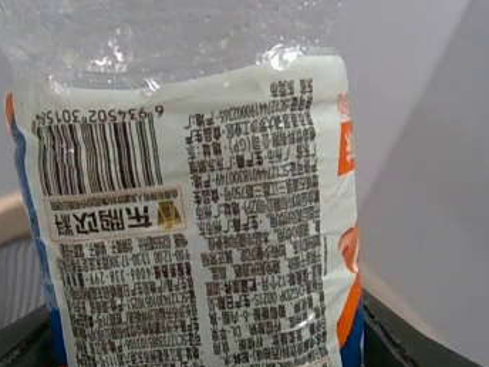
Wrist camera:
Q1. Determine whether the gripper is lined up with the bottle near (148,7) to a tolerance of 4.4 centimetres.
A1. no

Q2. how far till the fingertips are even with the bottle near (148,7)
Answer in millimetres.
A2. about 5 millimetres

